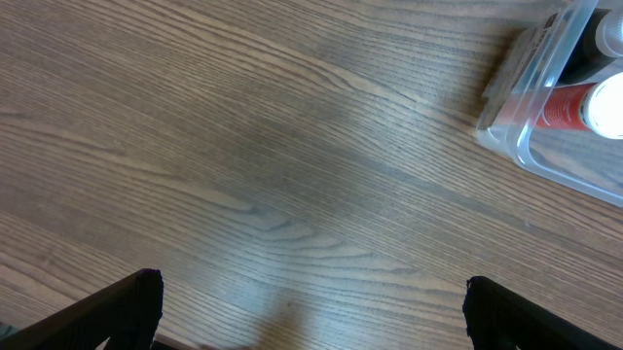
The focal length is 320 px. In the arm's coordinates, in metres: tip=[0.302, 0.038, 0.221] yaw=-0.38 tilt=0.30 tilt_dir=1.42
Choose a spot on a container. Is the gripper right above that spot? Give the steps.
Container: pixel (571, 156)
Spot straight below the gripper: (327, 171)
Offset right in the picture: about 0.233 m
Offset up in the picture: about 0.020 m
Picture right, in the arm's axes = (cos(yaw), sin(yaw)) = (cos(-0.38), sin(-0.38)) = (0.929, -0.371)
Picture up, in the arm's axes = (-sin(yaw), cos(yaw)) = (0.371, 0.929)
Move = offset right * picture right + offset up * picture up = 0.233 * (0.929, -0.371) + 0.020 * (0.371, 0.929) = (0.224, -0.068) m
Goal = tip + move = (0.302, 0.038) + (0.224, -0.068) = (0.526, -0.030) m
Distance to move = sqrt(0.224^2 + (-0.068)^2) = 0.234 m
Lined up (within 0.02 m)? 0.234 >= 0.02, so no
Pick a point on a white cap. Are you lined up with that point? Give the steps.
White cap: pixel (602, 118)
Spot straight below the gripper: (327, 171)
Offset right in the picture: about 0.147 m
Offset up in the picture: about 0.053 m
Picture right, in the arm's axes = (cos(yaw), sin(yaw)) = (cos(-0.38), sin(-0.38)) = (0.929, -0.371)
Picture up, in the arm's axes = (-sin(yaw), cos(yaw)) = (0.371, 0.929)
Move = offset right * picture right + offset up * picture up = 0.147 * (0.929, -0.371) + 0.053 * (0.371, 0.929) = (0.156, -0.005) m
Goal = tip + move = (0.302, 0.038) + (0.156, -0.005) = (0.458, 0.033) m
Distance to move = sqrt(0.156^2 + (-0.005)^2) = 0.156 m
Lined up (within 0.02 m)? 0.156 >= 0.02, so no
